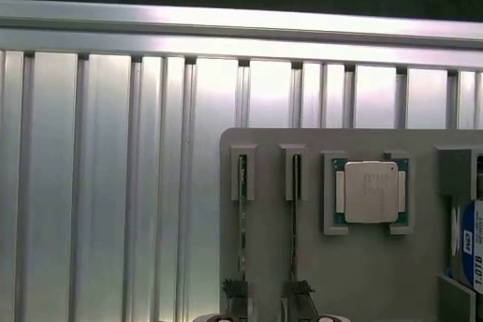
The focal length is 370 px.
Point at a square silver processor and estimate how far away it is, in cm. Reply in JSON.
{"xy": [370, 181], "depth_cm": 25.5}
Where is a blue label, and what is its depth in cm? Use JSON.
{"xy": [468, 218], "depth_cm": 24.4}
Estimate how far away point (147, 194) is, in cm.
27.3
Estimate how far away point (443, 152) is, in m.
0.265
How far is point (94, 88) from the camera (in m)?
0.272
